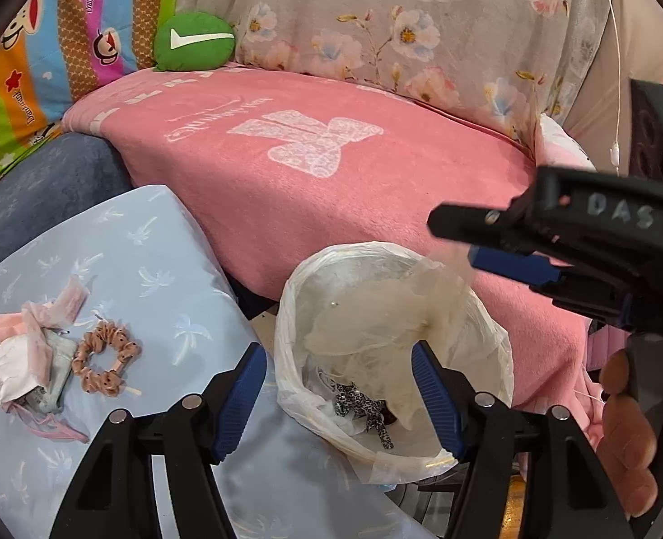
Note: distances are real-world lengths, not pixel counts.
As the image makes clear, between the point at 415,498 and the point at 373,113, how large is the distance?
1.159 m

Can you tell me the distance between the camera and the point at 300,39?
73.2cm

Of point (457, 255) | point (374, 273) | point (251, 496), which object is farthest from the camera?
point (374, 273)

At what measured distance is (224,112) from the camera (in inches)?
18.61

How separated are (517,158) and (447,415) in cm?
81.1

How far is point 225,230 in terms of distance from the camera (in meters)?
0.432

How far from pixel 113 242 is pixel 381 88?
0.884 m

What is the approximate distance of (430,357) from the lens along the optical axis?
3.98 inches

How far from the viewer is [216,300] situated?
261 millimetres

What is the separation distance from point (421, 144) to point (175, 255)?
486mm

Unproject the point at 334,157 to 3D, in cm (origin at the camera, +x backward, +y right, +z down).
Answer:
(-40.2, 0.4, -17.2)

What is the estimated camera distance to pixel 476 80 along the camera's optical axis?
599mm

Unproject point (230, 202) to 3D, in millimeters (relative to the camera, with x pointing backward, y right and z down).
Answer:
(-389, -151, -101)

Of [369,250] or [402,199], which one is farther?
[402,199]

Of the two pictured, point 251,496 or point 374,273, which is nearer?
point 251,496

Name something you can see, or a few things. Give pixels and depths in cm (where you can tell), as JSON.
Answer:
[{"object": "pink blanket", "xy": [334, 182], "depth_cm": 35.5}, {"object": "tan scrunchie", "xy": [106, 363]}, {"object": "green round cushion", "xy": [194, 42]}, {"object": "leopard-print strip", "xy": [366, 408]}, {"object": "crumpled clear wrapper", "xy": [379, 304]}, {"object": "white plastic bag", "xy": [289, 340], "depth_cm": 22.8}]

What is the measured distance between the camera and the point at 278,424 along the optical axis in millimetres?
192

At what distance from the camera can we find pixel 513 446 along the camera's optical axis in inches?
2.00
